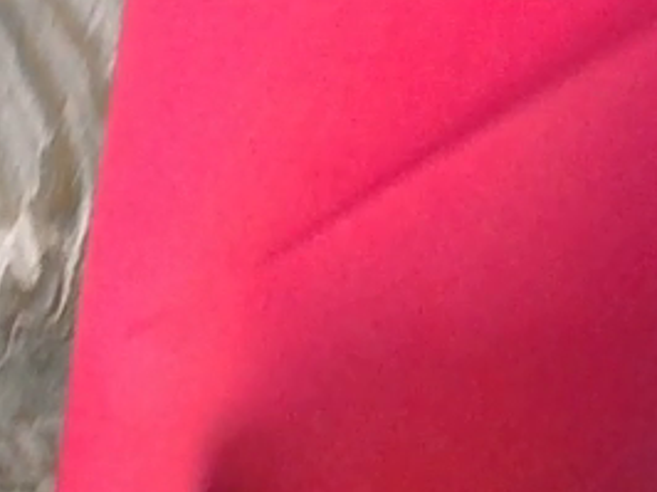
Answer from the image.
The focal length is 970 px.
Tell me how far it is between the spot at (339, 386) and the spot at (426, 332). (Unit: cm) Use a full sentence. -> The straight-line distance between the spot at (339, 386) and the spot at (426, 332) is 1.0 cm.
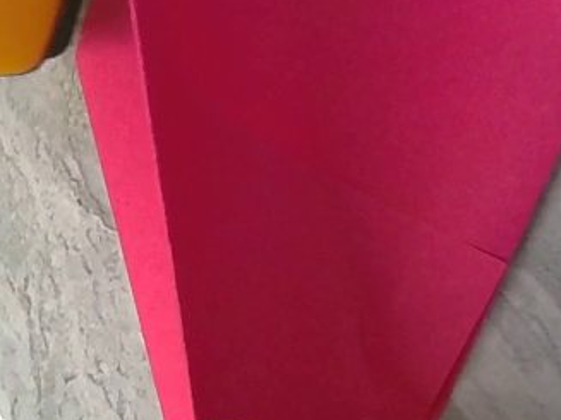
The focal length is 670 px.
Tell me how far it is between the spot at (482, 331) and the spot at (355, 93). (Unit: cm) Use a full sentence. -> The straight-line distance between the spot at (482, 331) and the spot at (355, 93) is 3.8 cm.
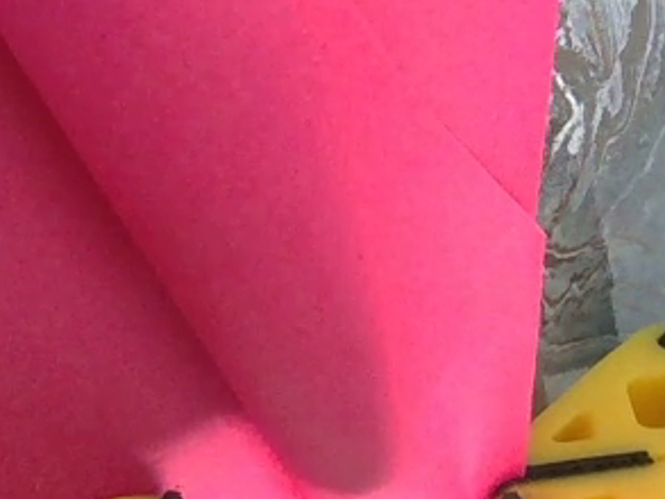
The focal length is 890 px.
Tell me how far it is between the spot at (69, 3) and the spot at (137, 164). (Unit: cm) Use a full sentence. -> The straight-line distance between the spot at (69, 3) and the spot at (137, 164) is 1.4 cm.
